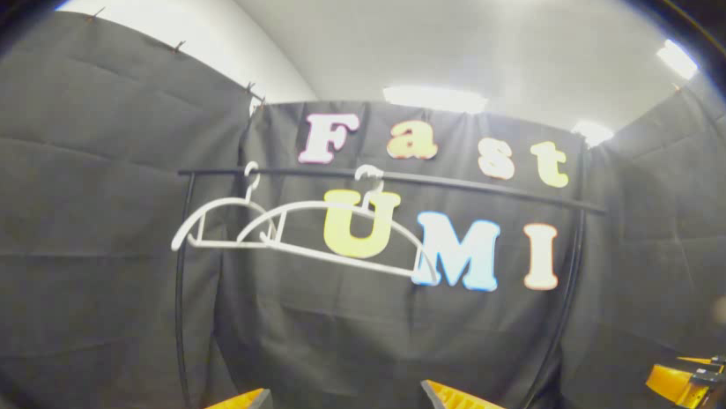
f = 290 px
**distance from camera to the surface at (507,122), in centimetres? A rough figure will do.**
about 113 cm

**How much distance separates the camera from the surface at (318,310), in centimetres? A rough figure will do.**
about 101 cm

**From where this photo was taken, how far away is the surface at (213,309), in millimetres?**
about 1065 mm

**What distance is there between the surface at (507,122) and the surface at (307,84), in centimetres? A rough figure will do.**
about 232 cm

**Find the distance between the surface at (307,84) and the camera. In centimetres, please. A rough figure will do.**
about 278 cm

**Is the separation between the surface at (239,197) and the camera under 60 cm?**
no

